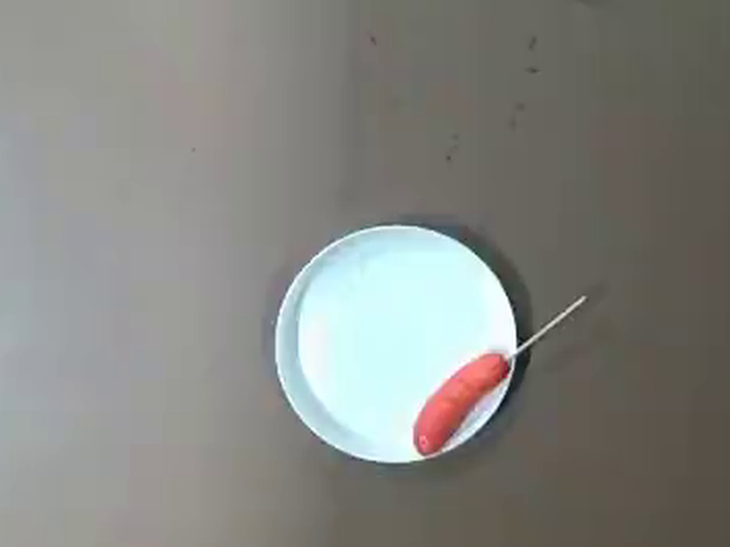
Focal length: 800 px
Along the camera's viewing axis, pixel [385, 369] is 619 millimeters out.
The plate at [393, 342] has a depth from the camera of 617 millimeters.
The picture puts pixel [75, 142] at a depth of 609 millimeters.
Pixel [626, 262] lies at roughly 614 millimeters from the camera.
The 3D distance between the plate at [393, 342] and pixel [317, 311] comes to 63 millimeters.
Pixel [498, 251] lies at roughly 614 millimeters from the camera.
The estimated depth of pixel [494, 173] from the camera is 609 millimeters.
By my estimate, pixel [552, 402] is 625 millimeters from the camera.
